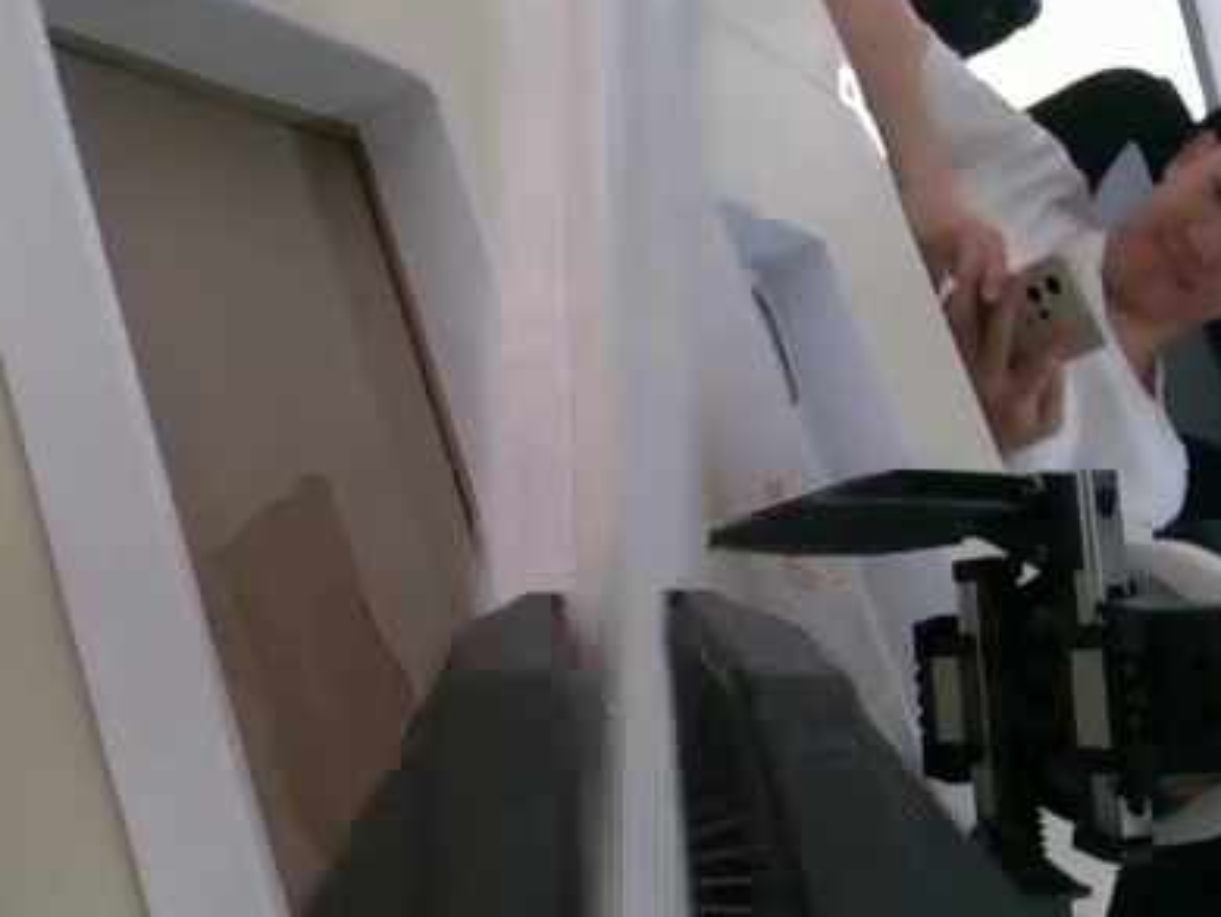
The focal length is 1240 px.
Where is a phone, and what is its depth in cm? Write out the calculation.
Position in the image: (1053, 317)
Edges: (1058, 258), (1058, 355)
Size in the image = 355 - 258 = 97 px
Actual size ≈ 6.8 cm
Distance = focal length × actual size / size in the image = 1240 × 6.8 / 97 = 86.9 cm
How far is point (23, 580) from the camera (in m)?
0.148
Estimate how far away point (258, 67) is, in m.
0.212
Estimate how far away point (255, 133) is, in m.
0.218
